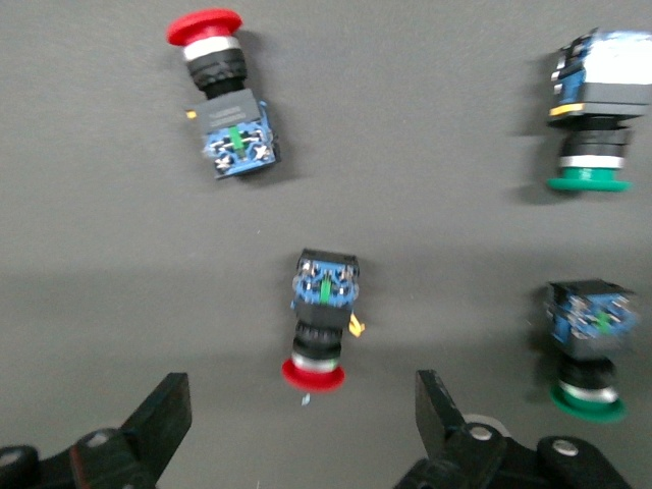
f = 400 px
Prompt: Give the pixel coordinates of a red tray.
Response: I'd need a view that shows the red tray, and this one doesn't.

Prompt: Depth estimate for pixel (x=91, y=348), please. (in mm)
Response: I'd estimate 259 millimeters.

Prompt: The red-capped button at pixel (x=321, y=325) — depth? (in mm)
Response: Approximately 221 millimeters.

